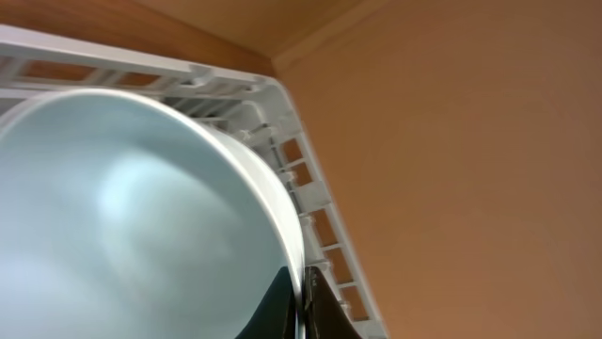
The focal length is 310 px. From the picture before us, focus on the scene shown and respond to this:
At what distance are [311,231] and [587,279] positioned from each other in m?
0.401

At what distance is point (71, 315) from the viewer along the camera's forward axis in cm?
12.5

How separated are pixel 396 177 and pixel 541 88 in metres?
0.241

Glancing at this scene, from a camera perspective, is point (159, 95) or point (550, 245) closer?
point (159, 95)

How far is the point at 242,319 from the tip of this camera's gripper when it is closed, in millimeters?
54

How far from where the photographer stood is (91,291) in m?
0.130

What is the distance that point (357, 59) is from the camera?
21.55 inches

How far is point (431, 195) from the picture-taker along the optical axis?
0.507 metres

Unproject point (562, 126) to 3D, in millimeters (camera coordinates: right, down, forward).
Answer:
(374, -59, 426)

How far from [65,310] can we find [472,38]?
56.3 cm

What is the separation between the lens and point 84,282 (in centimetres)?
12.9

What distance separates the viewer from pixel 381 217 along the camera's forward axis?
0.545 metres

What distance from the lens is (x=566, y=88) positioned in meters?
0.423

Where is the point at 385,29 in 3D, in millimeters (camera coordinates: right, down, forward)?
(150, -238, 522)

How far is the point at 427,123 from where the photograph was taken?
50.3 centimetres

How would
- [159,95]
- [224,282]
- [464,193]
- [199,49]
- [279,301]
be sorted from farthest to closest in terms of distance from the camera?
1. [464,193]
2. [199,49]
3. [159,95]
4. [224,282]
5. [279,301]

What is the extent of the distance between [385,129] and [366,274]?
265mm

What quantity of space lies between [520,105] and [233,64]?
17.31 inches

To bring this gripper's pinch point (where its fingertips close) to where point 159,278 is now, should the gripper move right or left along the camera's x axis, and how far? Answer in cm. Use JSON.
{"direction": "left", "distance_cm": 6.3}

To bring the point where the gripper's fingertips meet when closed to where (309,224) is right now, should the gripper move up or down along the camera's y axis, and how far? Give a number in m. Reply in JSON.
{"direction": "down", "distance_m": 0.035}

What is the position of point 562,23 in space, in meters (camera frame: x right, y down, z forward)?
(0.367, -0.202, 0.422)

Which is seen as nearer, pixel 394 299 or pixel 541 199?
pixel 541 199

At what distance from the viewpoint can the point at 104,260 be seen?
0.133m

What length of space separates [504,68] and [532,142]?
0.118 m

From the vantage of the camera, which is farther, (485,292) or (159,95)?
(485,292)

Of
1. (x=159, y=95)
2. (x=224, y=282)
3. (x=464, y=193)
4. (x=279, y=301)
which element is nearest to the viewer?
(x=279, y=301)

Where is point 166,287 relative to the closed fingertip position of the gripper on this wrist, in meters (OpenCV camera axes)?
(-0.060, 0.019, 0.044)
